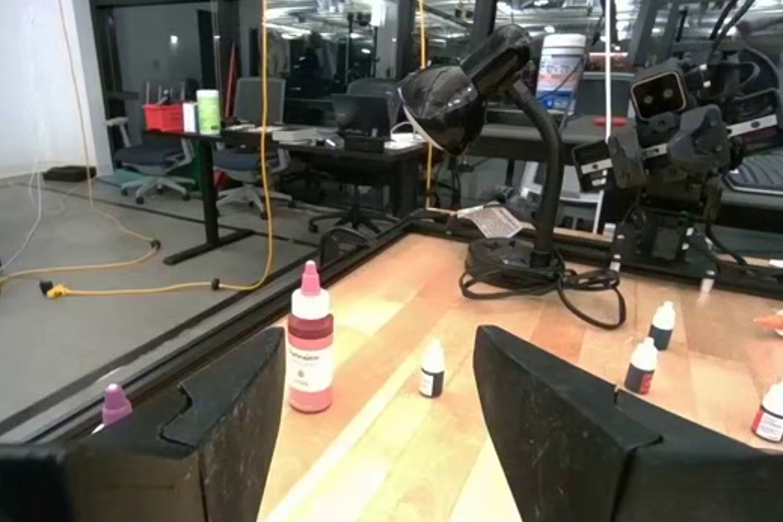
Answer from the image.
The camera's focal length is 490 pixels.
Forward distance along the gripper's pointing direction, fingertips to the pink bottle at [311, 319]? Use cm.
22.3 cm
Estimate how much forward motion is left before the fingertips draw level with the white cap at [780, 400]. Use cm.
20.4 cm
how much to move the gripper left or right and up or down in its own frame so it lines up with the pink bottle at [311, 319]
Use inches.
left by 1.3 in / down by 4.0 in
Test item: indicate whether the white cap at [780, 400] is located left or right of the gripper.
right
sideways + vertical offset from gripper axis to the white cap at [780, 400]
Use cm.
right by 31.1 cm / down by 15.9 cm
